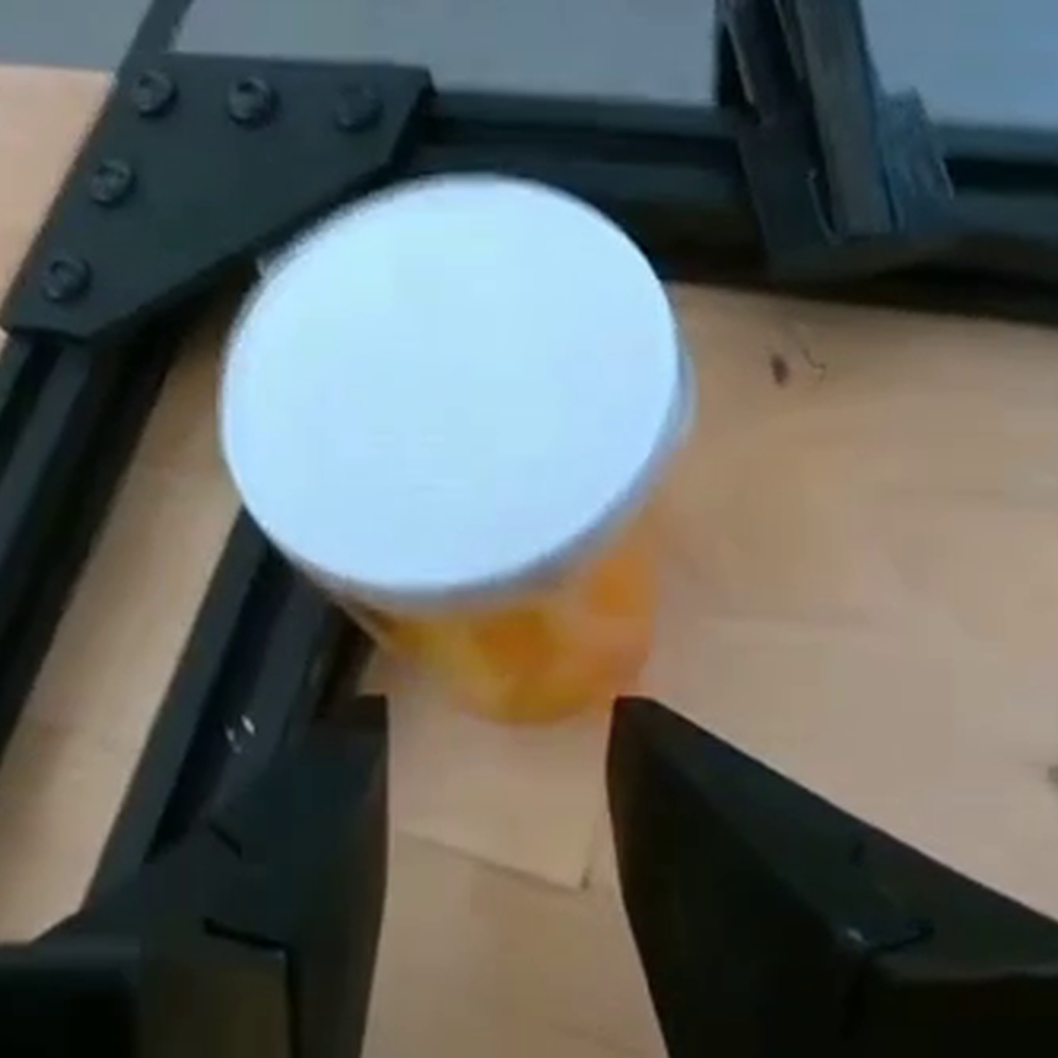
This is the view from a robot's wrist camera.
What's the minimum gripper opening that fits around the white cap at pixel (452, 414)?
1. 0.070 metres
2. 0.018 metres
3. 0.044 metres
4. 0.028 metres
3

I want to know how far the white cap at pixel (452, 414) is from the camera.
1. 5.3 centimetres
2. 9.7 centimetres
2

